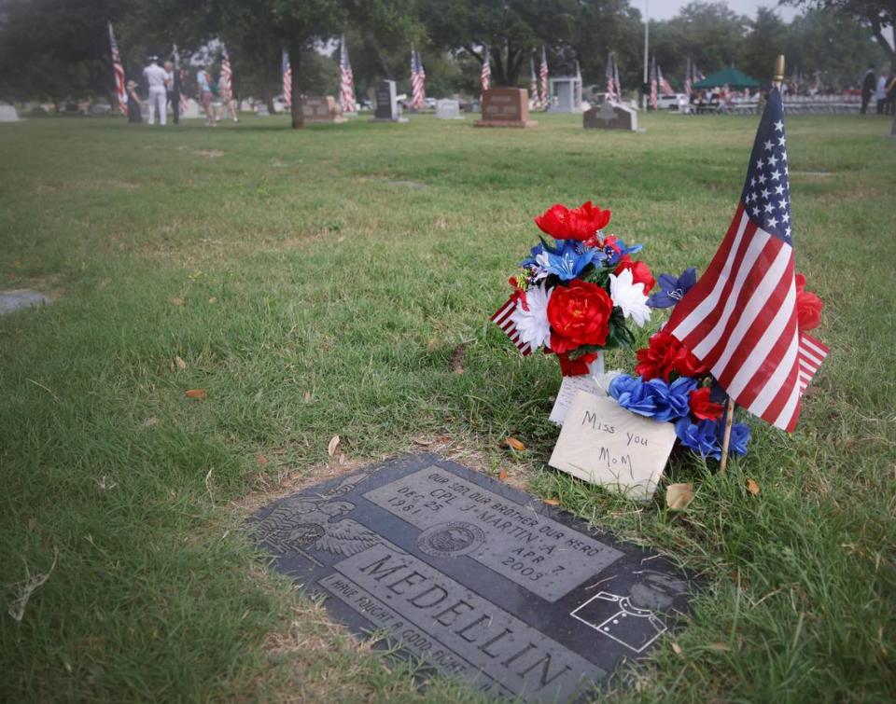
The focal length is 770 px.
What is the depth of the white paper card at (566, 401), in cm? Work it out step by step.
Opposite edges: (548, 419), (599, 382)
Physical span ~ 23.8 cm
Span in pixels = sqrt((599 - 548)**2 + (419 - 382)**2) = 63 px
Depth = focal length * physical span / span in pixels = 770 * 23.8 / 63 = 290.9 cm
